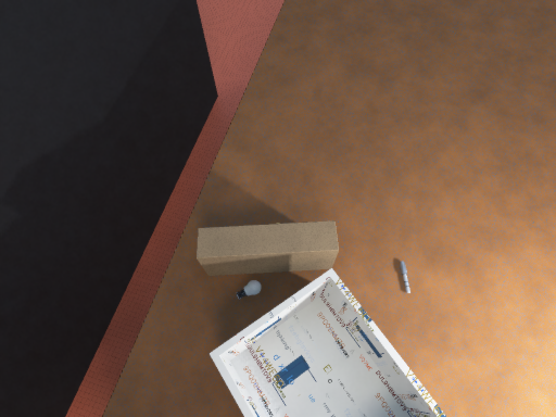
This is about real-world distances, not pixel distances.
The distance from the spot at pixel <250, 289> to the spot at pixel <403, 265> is 25 cm.
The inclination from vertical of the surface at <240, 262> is 0°.
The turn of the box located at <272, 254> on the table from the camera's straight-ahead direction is 89°.
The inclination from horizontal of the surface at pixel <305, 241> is 0°.
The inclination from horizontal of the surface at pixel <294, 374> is 0°.
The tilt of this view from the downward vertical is 26°.
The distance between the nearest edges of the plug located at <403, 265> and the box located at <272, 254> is 11 cm.
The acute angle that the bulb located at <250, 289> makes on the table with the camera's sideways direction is 29°.
